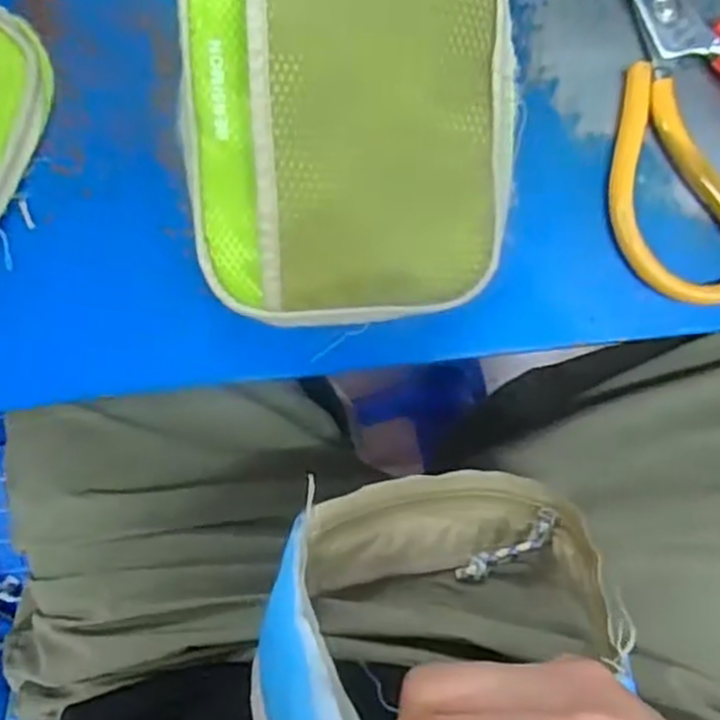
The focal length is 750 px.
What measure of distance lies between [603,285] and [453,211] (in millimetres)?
77

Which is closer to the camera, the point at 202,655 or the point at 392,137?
the point at 392,137

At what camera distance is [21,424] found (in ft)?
1.374

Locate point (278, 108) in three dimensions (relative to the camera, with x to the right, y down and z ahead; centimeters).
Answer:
(-3.4, -10.2, 31.1)

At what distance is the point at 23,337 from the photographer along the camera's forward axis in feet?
1.144

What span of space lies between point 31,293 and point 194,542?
0.159m

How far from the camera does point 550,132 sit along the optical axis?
1.115 ft

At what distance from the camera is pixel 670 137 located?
1.117 ft

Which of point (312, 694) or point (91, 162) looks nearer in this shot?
point (312, 694)

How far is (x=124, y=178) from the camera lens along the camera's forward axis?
13.32 inches

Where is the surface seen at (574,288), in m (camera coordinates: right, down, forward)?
(0.097, -0.032, 0.348)

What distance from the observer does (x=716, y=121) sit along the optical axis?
0.345 metres

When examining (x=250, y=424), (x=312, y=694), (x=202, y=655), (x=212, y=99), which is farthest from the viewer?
(x=250, y=424)

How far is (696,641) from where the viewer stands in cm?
39.7

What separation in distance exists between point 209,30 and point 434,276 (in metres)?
0.141

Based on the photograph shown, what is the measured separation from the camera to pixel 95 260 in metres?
0.345

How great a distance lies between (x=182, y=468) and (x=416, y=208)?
0.196m

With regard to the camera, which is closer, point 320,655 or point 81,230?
point 320,655

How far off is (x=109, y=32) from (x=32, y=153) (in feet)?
0.206

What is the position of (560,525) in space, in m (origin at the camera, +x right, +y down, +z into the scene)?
(0.104, 0.087, 0.394)

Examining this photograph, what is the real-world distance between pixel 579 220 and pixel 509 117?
5.6 centimetres

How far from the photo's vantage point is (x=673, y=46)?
0.336m

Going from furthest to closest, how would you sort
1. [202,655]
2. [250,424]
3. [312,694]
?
[250,424] > [202,655] > [312,694]
